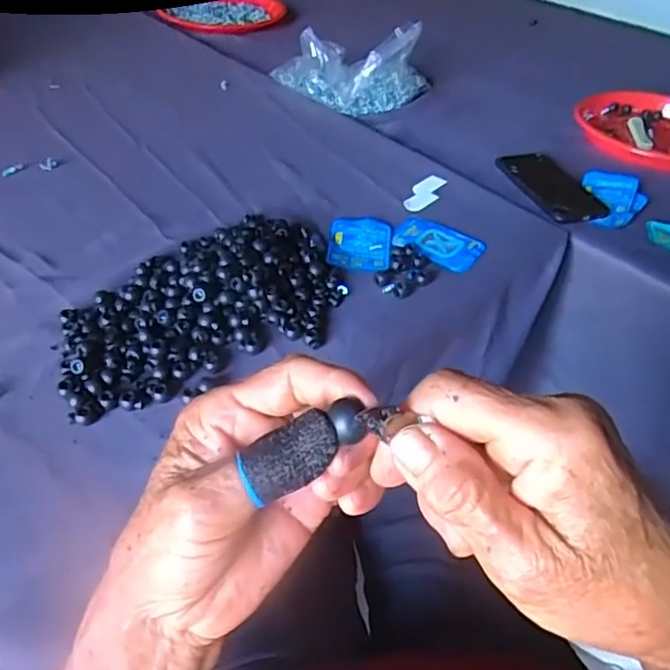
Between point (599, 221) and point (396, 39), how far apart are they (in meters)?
0.419

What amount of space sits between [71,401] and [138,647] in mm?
292

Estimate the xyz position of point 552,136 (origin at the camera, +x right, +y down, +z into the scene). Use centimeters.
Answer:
(32.7, -29.9, 92.0)

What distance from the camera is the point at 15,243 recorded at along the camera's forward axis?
64.1cm

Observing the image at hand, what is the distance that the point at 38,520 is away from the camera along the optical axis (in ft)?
1.372

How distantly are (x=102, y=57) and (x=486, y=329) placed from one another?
82.9cm

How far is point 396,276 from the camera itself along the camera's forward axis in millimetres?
614

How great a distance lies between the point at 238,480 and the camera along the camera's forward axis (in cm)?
20.1

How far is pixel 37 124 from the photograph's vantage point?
2.801 feet

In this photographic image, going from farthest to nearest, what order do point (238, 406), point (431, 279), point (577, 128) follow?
point (577, 128)
point (431, 279)
point (238, 406)

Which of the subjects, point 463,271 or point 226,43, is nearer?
point 463,271

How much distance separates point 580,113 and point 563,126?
30 mm

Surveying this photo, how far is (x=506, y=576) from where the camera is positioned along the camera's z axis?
0.592 ft

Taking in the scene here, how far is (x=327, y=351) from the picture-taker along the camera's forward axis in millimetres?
543

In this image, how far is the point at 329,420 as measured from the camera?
0.654 ft

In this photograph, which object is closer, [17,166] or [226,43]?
[17,166]

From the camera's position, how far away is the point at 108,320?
532 mm

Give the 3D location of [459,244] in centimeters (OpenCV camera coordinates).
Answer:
(13.6, -9.9, 66.9)

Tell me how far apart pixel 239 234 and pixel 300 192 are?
15.9 centimetres

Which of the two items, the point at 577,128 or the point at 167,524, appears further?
the point at 577,128

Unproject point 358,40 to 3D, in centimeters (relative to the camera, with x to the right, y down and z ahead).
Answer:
(4.6, -57.1, 118.7)

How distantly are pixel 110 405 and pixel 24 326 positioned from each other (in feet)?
0.452

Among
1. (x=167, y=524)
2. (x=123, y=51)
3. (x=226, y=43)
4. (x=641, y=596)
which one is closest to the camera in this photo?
(x=641, y=596)
